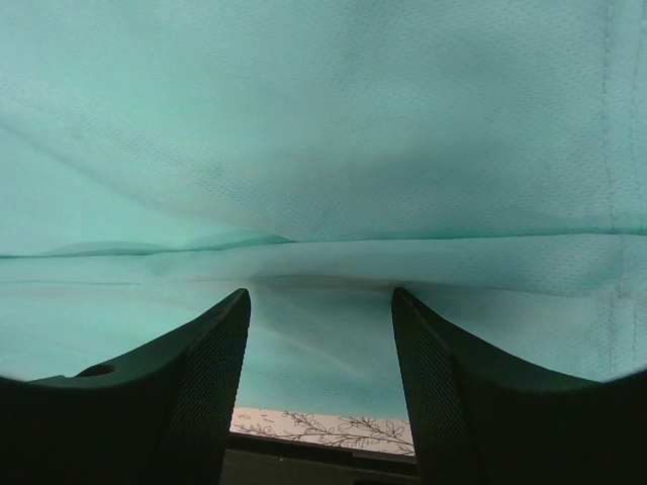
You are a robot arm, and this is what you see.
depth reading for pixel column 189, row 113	0.132 m
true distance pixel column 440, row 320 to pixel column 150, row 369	0.073 m
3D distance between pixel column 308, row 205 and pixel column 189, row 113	0.050 m
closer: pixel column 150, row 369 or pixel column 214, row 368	pixel column 150, row 369
